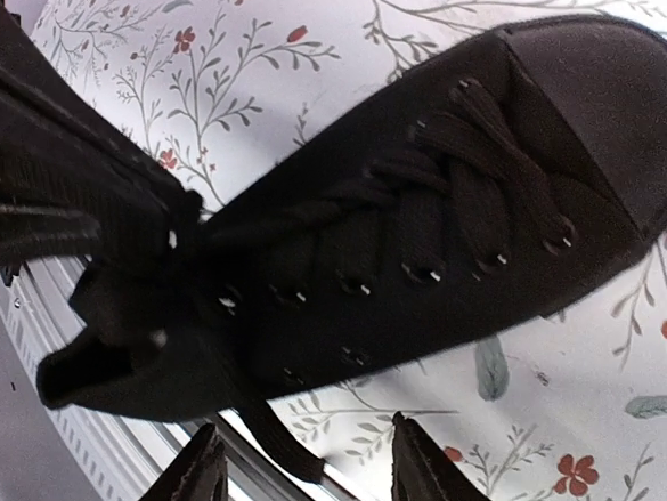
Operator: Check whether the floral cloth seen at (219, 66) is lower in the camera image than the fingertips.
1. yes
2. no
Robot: 2. no
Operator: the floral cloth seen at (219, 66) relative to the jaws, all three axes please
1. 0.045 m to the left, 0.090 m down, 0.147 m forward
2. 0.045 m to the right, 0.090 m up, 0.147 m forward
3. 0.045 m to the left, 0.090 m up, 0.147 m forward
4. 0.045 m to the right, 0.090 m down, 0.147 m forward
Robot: 3. 0.045 m to the left, 0.090 m up, 0.147 m forward
